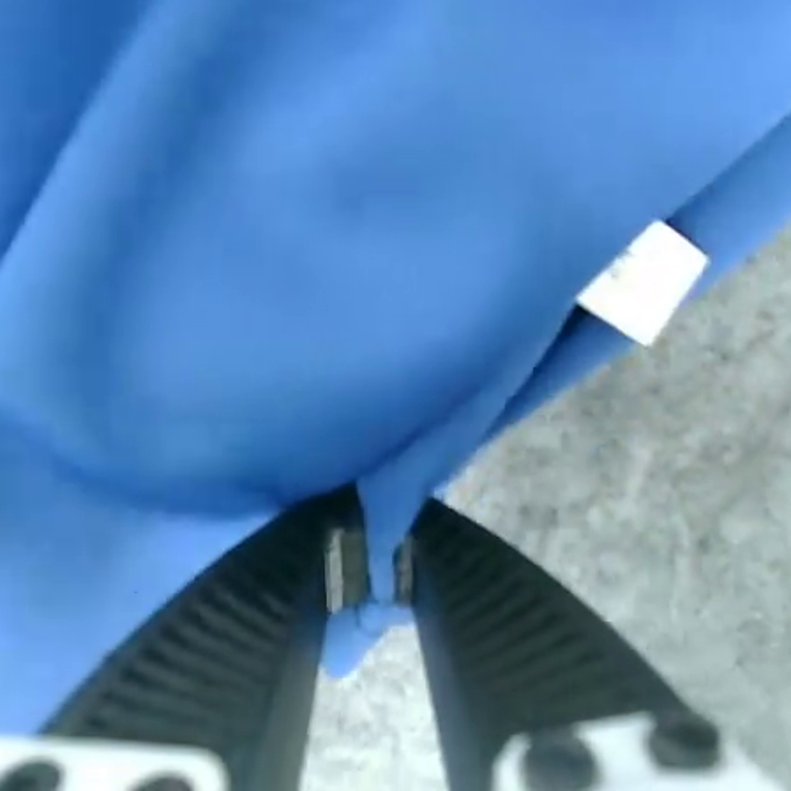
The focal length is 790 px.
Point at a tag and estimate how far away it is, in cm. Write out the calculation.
Pixel: (638, 292)
Edge pixels: (612, 323), (679, 234)
Size in pixels = √((679 - 612)² + (323 - 234)²) = 111 px
Real size ≈ 1.6 cm
Distance from the camera = focal length · real size / size in pixels = 790 · 1.6 / 111 = 11.4 cm
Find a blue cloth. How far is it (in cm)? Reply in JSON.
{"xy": [233, 230], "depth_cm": 12.3}
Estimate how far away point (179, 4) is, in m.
0.112
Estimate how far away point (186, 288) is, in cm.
12.7
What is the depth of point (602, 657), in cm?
9.0
